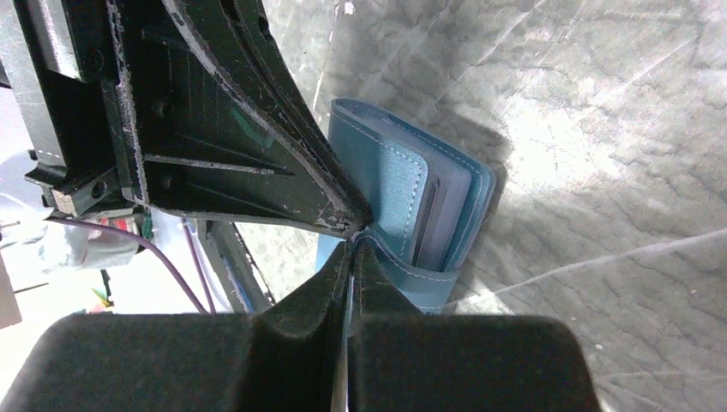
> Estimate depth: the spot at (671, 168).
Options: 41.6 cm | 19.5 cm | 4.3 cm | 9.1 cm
9.1 cm
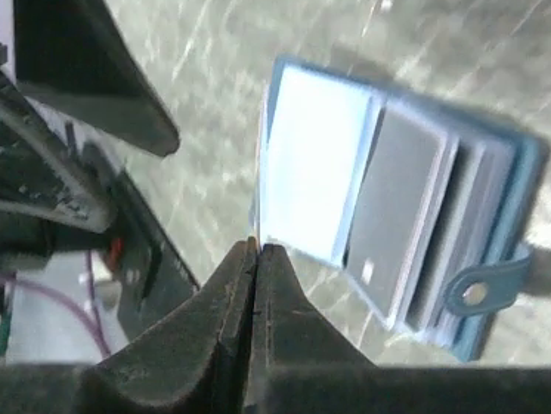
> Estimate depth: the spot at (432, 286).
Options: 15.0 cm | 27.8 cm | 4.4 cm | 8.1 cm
27.8 cm
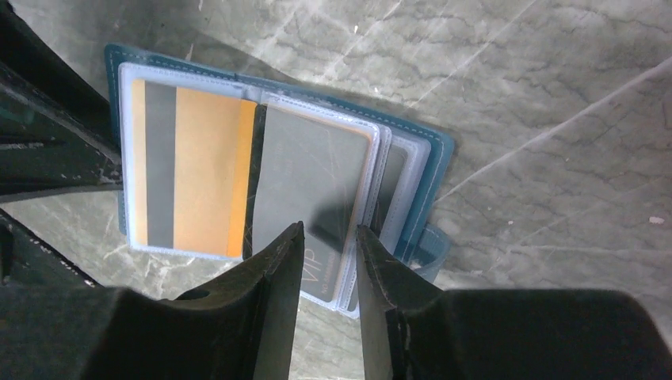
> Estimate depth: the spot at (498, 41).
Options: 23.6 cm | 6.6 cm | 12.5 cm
12.5 cm
